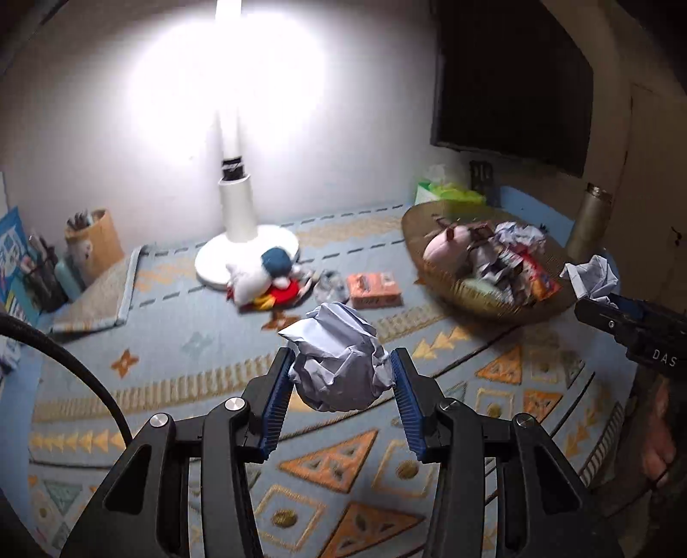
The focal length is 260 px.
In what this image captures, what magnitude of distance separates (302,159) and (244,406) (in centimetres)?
43.7

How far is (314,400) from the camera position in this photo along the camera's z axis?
0.342ft

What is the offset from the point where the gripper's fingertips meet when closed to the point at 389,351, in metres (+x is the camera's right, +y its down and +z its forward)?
(0.049, 0.030, 0.127)

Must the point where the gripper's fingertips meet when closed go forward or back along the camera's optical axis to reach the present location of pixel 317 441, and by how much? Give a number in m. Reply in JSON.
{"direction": "forward", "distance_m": 0.055}

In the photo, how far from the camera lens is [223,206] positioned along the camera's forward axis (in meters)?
0.351

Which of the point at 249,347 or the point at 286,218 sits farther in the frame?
the point at 286,218

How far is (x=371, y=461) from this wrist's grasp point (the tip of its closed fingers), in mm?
111

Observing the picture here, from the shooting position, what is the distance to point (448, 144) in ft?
1.292

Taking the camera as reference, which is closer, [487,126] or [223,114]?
[223,114]

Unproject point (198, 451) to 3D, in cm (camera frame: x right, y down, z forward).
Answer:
(-4.5, 5.2, 6.3)

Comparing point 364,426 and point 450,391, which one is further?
point 450,391

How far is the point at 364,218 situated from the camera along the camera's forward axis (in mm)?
495

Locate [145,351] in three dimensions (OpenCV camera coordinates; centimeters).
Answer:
(-22.6, 7.5, 23.7)

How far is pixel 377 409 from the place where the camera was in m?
0.209

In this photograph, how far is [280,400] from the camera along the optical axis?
90 mm

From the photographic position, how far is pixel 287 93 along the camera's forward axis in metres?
0.339

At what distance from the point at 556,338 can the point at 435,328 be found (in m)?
0.183

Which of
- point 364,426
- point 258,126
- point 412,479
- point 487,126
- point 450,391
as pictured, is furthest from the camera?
point 487,126

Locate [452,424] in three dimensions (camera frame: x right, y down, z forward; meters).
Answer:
(0.034, 0.042, 0.067)

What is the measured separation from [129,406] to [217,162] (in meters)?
0.370

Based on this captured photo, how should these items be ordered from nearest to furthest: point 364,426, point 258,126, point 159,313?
1. point 364,426
2. point 159,313
3. point 258,126

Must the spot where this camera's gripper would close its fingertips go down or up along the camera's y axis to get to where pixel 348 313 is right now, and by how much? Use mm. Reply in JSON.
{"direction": "up", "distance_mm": 23}

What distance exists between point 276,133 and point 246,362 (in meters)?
0.356

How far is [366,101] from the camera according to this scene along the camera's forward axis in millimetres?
394

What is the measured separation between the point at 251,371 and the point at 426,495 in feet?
0.625

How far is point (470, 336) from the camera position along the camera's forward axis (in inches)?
10.68

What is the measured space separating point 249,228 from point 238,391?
0.253 meters
